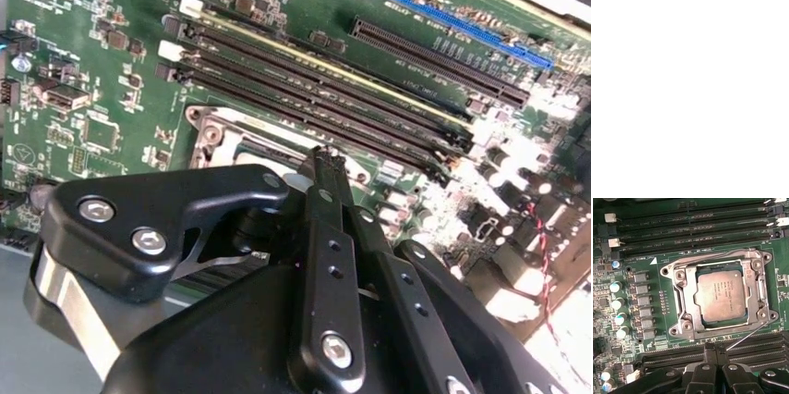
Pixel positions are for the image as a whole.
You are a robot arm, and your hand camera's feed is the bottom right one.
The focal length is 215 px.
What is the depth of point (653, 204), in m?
0.190
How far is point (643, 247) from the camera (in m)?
0.190
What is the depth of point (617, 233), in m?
0.171
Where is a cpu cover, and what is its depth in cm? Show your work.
Location: (758, 292)
Opposite edges: (674, 301), (766, 287)
Size in pixels = sqrt((766 - 674)**2 + (301 - 287)**2) = 93 px
True size ~ 8.4 cm
Distance = focal length * true size / size in pixels = 215 * 8.4 / 93 = 19.4 cm
